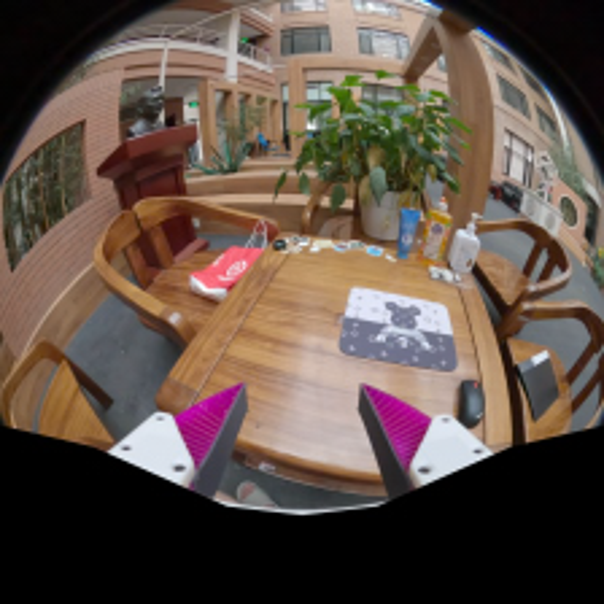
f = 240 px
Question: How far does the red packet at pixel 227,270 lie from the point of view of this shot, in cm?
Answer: 89.0

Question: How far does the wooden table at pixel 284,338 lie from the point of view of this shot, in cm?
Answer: 46.2

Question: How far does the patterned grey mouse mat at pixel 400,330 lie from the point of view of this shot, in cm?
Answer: 46.9

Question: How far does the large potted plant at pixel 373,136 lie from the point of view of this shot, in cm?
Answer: 79.6

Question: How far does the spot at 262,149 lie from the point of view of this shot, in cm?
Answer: 561.4

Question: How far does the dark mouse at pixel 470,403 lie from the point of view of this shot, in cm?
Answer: 30.2

